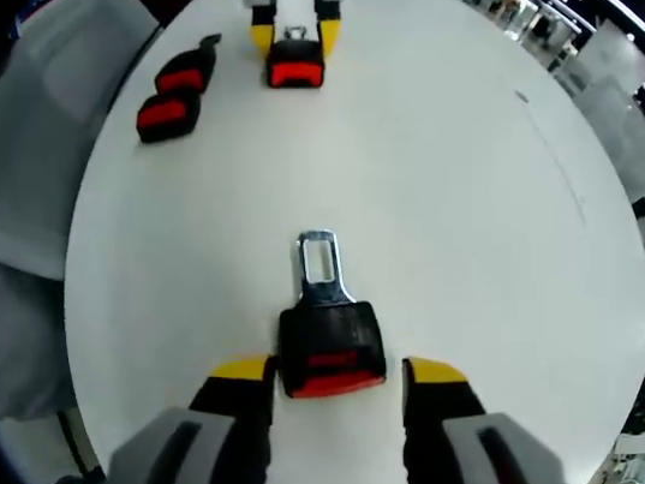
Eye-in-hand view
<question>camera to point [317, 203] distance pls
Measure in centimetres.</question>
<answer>16.1 cm</answer>
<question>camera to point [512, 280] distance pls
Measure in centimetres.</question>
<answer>15.9 cm</answer>
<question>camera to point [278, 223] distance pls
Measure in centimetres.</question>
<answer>15.3 cm</answer>
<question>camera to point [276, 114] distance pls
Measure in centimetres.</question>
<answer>18.6 cm</answer>
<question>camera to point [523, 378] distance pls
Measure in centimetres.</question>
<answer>13.0 cm</answer>
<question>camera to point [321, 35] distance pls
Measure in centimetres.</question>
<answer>18.1 cm</answer>
